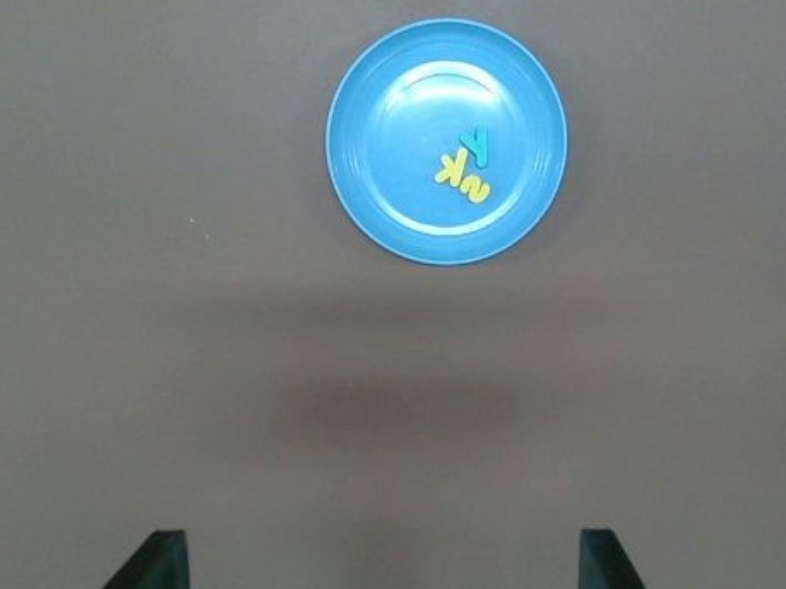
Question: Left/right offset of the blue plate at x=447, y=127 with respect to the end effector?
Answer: 1.0 inches right

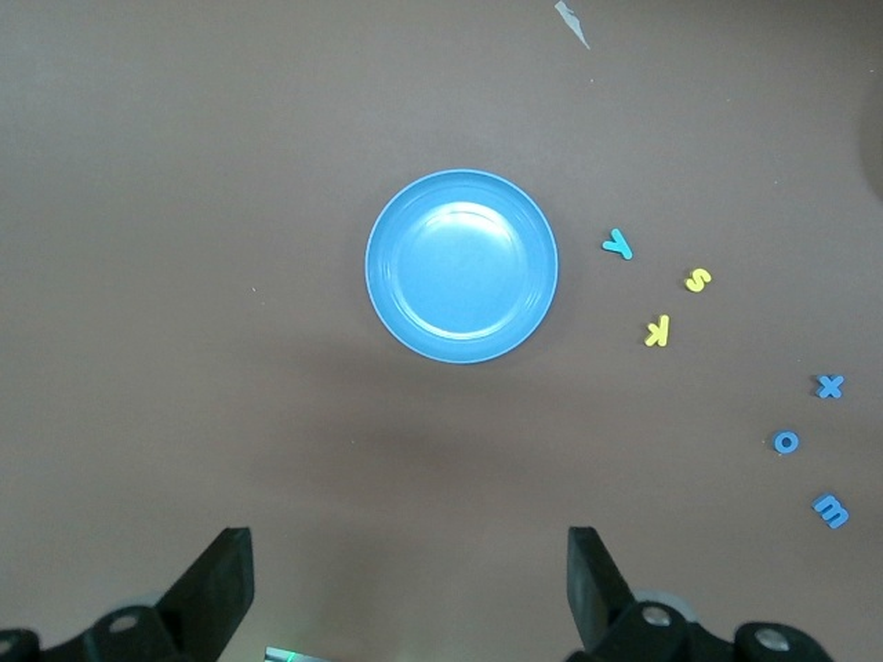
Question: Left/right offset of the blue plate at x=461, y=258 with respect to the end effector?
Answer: 1.0 inches right

